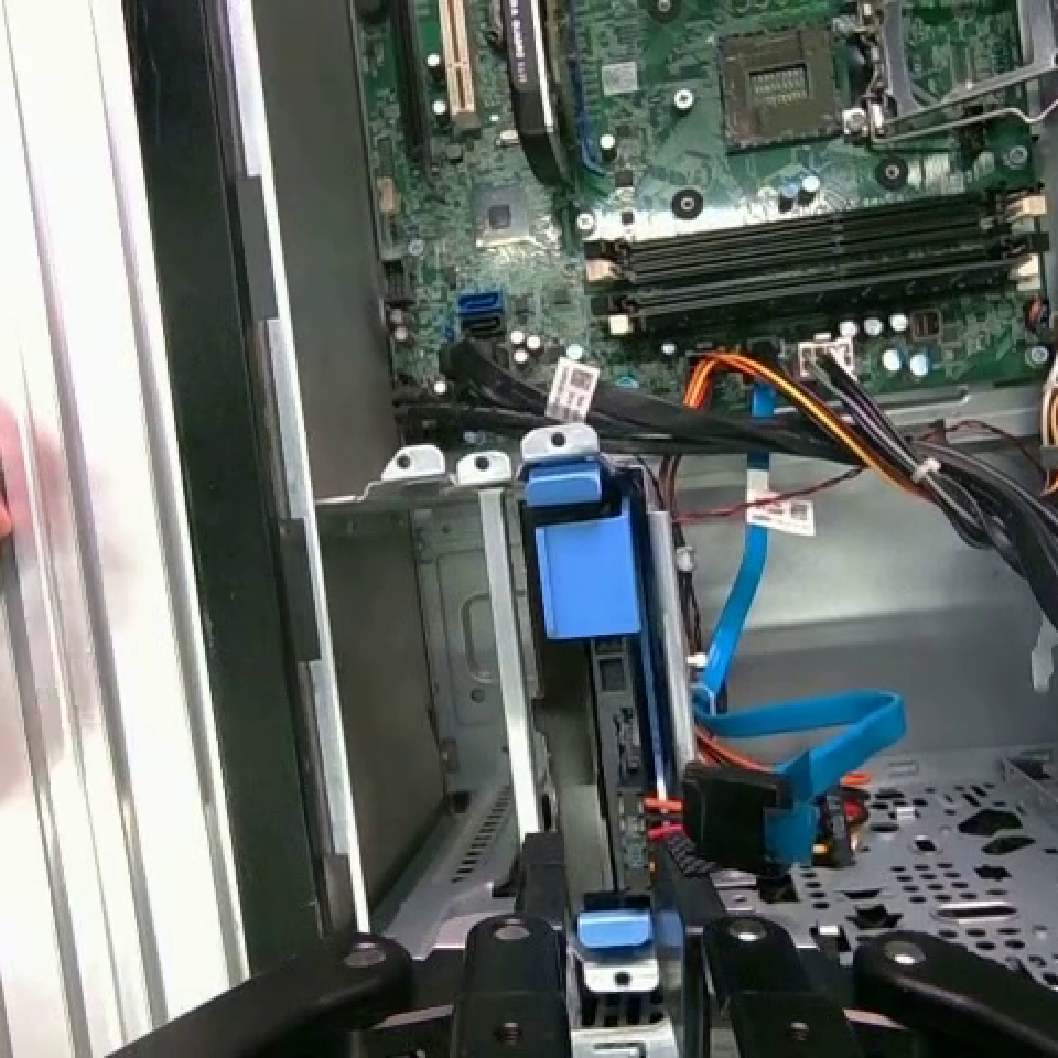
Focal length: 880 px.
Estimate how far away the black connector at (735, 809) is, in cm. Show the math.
True span ≈ 1.4 cm
Endpoints: (728, 867), (741, 769)
Span in pixels = √((741 − 728)² + (867 − 769)²) = 99 px
Depth = focal length × true span / span in pixels = 880 × 1.4 / 99 = 12.4 cm
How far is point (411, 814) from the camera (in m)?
0.29
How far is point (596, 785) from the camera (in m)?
0.20
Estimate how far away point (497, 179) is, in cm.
33.6
